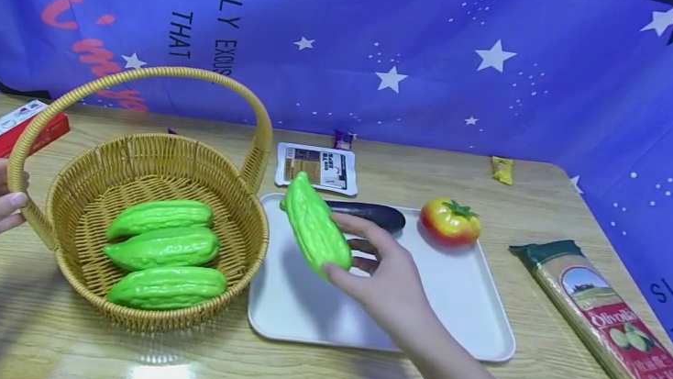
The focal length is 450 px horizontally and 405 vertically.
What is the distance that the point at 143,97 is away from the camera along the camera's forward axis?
0.65 meters

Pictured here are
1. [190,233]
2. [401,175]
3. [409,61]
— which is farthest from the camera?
[401,175]

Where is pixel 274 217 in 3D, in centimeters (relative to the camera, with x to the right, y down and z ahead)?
(-8.1, 4.1, 59.8)

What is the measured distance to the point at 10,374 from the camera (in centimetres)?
40.5

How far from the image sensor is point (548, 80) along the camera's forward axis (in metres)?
0.69

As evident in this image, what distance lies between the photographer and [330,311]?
54.3 cm

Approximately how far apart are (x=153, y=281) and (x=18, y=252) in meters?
0.19

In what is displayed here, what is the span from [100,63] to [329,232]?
396 mm

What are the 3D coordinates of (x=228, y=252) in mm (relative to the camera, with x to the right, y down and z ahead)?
(-134, 87, 559)

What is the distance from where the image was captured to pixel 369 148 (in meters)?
0.76

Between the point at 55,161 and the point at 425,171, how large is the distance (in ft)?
1.83

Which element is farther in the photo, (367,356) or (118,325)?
(367,356)

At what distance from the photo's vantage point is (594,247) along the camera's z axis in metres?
0.74

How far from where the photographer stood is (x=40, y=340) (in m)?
0.43

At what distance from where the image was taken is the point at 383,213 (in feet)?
2.02

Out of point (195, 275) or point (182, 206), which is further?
point (182, 206)

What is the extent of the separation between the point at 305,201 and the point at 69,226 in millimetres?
284

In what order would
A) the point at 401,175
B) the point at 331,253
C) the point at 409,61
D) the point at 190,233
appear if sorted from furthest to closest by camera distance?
the point at 401,175, the point at 409,61, the point at 190,233, the point at 331,253

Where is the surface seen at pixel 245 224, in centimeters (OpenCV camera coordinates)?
(-11.3, 5.0, 56.2)

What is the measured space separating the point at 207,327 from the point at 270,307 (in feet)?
0.24

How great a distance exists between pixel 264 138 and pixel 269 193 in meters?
0.17

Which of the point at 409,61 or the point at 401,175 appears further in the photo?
the point at 401,175

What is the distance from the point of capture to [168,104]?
667 mm
